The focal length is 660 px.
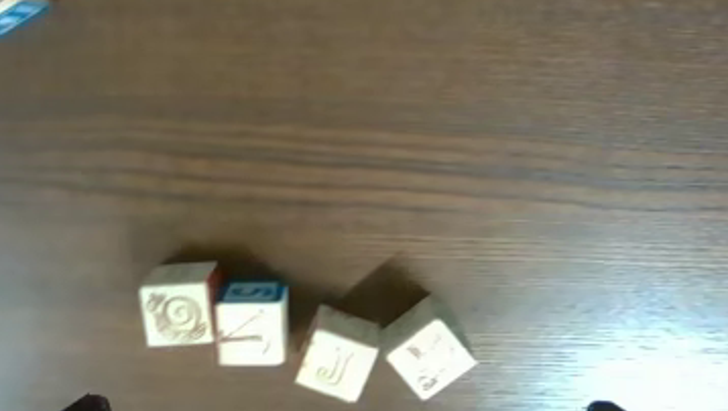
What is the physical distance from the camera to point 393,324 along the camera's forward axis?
325 millimetres

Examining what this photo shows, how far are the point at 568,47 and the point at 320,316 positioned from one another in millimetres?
168

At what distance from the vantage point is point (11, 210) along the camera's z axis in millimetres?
314

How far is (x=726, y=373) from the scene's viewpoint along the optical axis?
0.34m

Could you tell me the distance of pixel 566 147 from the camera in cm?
31.0

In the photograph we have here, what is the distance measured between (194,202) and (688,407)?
270mm

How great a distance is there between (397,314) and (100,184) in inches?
6.17

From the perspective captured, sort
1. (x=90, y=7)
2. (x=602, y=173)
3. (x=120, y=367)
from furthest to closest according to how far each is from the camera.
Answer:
(x=120, y=367) → (x=602, y=173) → (x=90, y=7)

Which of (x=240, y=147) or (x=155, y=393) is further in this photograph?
(x=155, y=393)

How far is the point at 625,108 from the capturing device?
30.6 centimetres

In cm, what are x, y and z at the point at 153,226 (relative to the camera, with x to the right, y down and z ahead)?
(-10.2, 1.0, 31.6)

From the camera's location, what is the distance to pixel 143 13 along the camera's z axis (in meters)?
0.29

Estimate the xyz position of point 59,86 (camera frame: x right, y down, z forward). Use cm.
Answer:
(-14.1, -5.5, 30.0)

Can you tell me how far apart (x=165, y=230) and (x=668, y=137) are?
24.1cm

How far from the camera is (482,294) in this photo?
1.071ft

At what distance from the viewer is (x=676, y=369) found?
1.106ft

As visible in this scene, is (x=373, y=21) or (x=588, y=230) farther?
(x=588, y=230)

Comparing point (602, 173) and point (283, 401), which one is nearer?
point (602, 173)

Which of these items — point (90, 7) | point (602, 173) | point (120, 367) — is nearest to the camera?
point (90, 7)

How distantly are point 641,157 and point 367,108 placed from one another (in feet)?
0.43

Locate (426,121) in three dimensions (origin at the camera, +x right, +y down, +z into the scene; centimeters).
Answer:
(2.8, -3.9, 30.6)

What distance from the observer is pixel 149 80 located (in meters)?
0.30

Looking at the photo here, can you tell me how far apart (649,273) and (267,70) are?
0.21 meters
